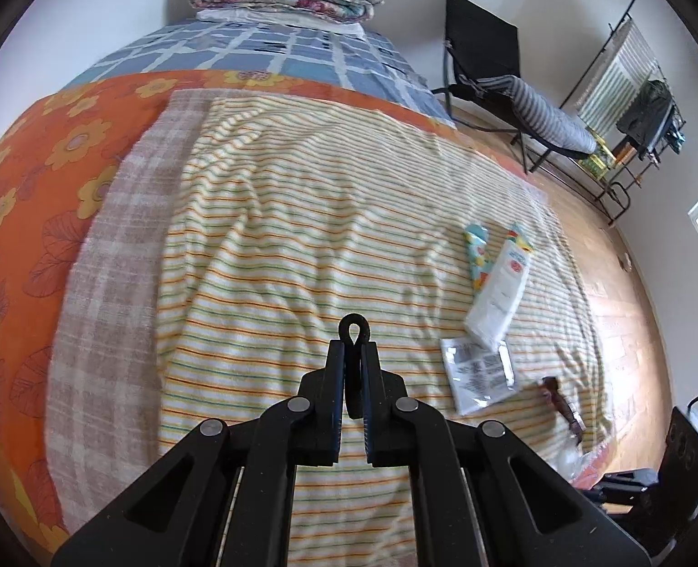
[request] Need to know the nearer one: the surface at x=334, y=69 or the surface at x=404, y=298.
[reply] The surface at x=404, y=298
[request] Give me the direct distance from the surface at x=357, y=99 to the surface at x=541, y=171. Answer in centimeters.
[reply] 176.8 cm
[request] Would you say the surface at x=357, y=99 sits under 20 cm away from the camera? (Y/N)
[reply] N
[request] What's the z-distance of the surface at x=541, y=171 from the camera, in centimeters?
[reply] 148.2 cm
